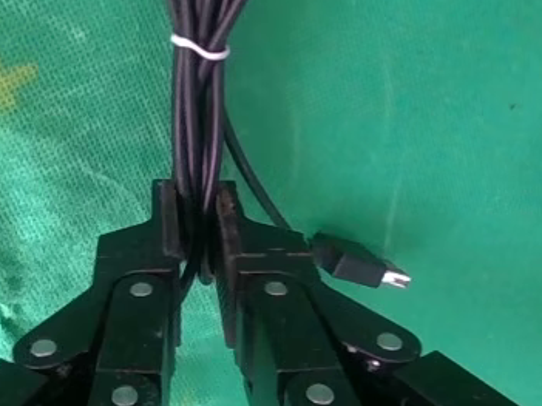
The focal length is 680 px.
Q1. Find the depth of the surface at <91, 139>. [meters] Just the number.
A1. 0.155

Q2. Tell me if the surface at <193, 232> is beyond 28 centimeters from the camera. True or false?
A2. false

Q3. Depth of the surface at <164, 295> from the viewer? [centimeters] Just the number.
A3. 11.3

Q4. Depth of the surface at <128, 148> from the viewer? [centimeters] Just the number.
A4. 16.1

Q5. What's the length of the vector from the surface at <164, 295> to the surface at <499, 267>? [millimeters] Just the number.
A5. 158

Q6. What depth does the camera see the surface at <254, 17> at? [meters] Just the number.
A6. 0.164

